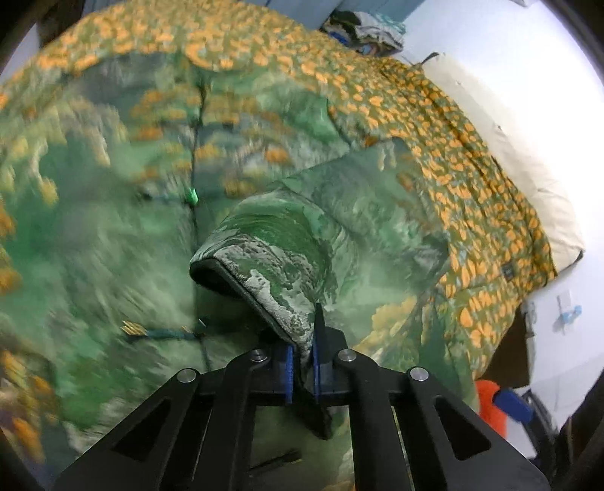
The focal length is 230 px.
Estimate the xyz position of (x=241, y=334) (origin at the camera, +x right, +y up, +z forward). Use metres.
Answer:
(-0.034, -0.048, 0.123)

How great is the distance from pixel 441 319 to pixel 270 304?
0.740ft

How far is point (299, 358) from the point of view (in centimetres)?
8.6

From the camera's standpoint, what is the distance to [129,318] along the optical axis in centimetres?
9.8

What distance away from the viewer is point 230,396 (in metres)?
0.05

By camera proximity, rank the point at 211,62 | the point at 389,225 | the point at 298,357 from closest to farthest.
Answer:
the point at 298,357
the point at 389,225
the point at 211,62

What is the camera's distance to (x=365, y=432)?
4.2 cm

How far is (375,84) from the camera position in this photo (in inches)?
31.22

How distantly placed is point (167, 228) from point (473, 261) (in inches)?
23.34

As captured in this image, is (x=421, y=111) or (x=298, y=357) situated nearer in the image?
(x=298, y=357)

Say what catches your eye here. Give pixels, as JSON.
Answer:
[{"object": "cream pillow", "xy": [521, 151]}]

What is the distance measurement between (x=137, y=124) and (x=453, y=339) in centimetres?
40.3

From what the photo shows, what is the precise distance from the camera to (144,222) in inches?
4.99

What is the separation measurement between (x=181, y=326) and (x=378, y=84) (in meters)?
1.14

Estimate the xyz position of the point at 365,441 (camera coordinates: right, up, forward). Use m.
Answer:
(0.015, -0.045, 0.040)

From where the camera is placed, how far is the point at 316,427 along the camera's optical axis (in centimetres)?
11.0

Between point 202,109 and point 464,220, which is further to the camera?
point 464,220

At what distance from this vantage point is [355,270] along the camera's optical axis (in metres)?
0.14
